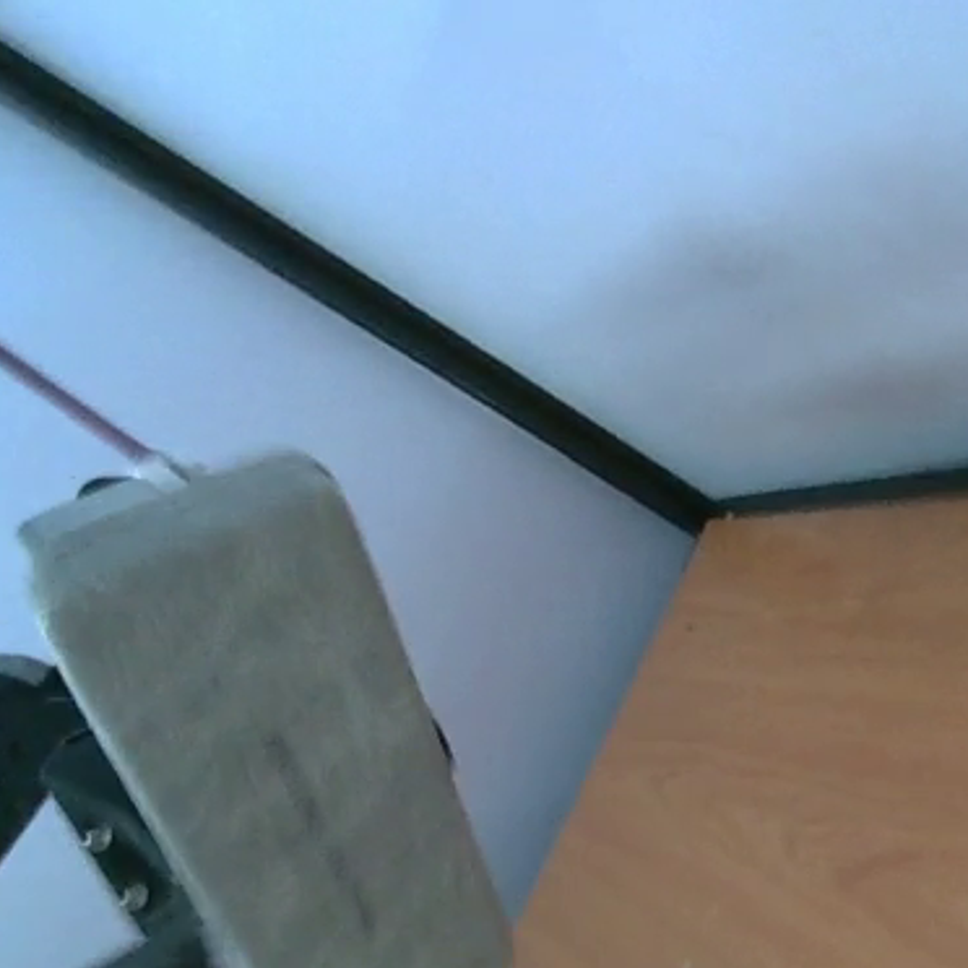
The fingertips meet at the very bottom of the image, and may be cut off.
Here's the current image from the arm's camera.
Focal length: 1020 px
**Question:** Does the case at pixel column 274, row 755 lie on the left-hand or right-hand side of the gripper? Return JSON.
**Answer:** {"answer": "left"}

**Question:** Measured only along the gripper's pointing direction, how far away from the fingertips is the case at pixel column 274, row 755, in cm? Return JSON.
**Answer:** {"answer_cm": 12.1}

